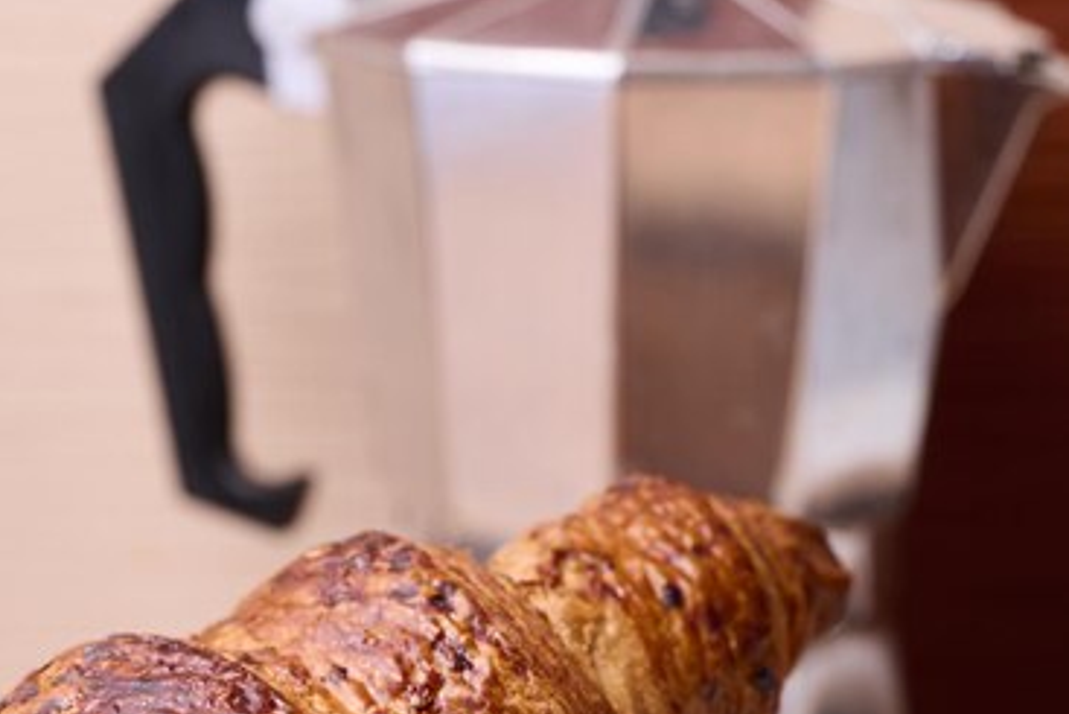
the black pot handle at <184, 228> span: 90 mm
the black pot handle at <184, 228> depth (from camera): 780 mm
